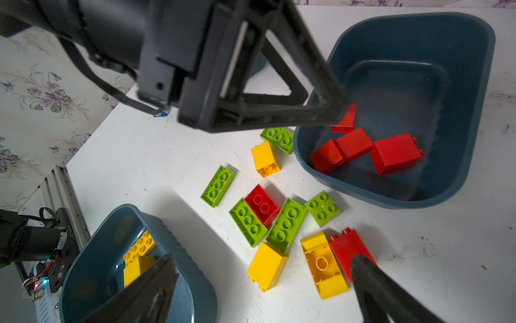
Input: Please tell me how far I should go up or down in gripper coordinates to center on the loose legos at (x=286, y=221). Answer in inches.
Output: Down by 4 in.
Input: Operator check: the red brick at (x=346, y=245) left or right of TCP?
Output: Right.
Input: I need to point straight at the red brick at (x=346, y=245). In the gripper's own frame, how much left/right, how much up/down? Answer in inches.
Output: Right by 4 in / down by 3 in.
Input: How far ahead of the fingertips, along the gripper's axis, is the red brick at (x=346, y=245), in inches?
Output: 3 in.
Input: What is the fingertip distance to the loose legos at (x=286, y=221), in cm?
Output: 16 cm.
